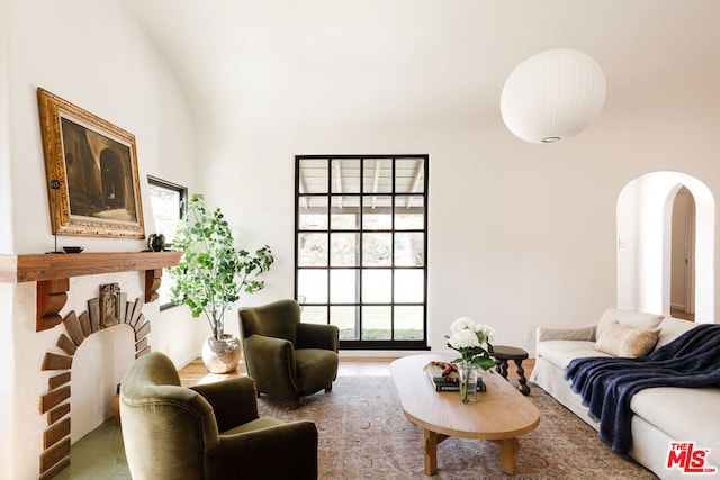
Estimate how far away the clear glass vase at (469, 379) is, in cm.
247.7
